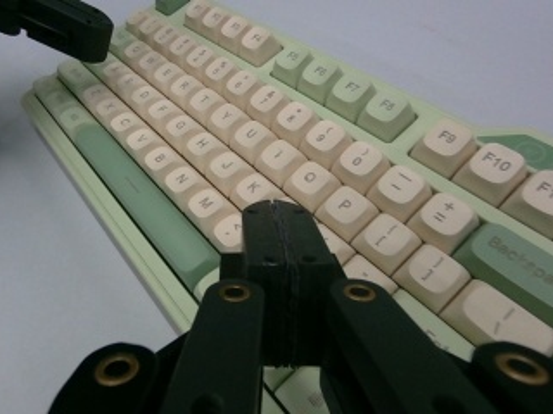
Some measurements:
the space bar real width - 1.7 cm
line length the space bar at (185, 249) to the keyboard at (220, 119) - 7.0 cm
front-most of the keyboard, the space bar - the space bar
